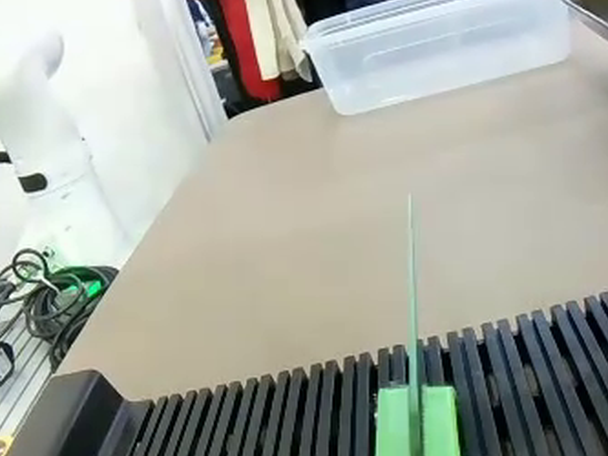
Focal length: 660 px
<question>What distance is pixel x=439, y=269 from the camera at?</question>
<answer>Somewhere near 382 mm.</answer>
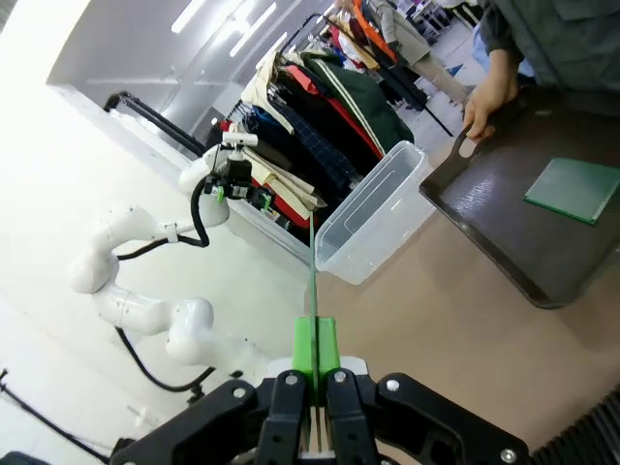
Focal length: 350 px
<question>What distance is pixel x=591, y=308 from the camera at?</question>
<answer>Somewhere near 281 mm.</answer>
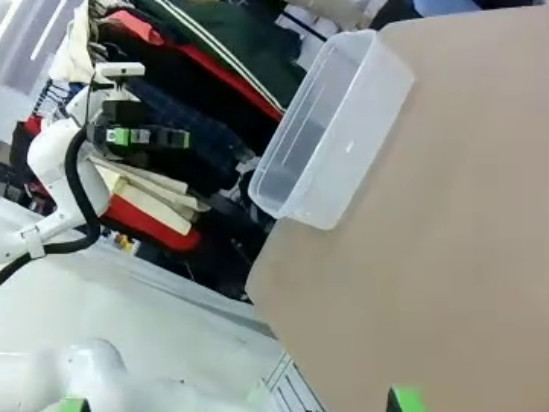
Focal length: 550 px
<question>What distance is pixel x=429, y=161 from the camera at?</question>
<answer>Somewhere near 724 mm.</answer>
